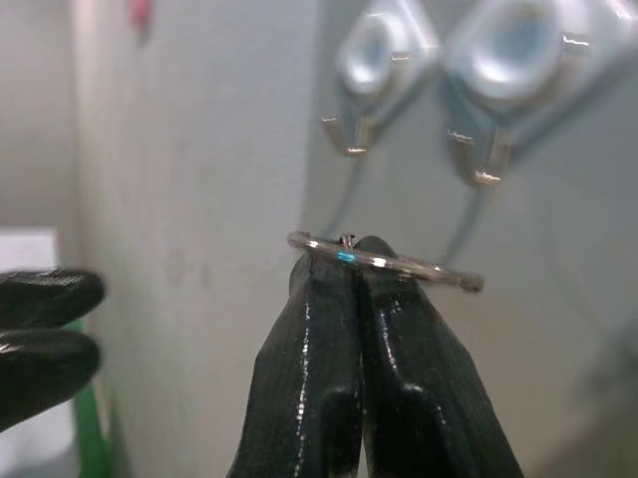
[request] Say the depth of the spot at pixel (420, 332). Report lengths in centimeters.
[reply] 7 centimeters.
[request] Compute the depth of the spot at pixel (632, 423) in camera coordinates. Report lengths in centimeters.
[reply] 11 centimeters.
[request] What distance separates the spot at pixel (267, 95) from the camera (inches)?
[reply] 10 inches.
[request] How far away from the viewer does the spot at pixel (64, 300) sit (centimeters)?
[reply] 17 centimeters.
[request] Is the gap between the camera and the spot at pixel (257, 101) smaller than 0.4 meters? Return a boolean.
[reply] True
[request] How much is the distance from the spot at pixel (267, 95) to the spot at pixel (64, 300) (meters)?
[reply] 0.17 meters.
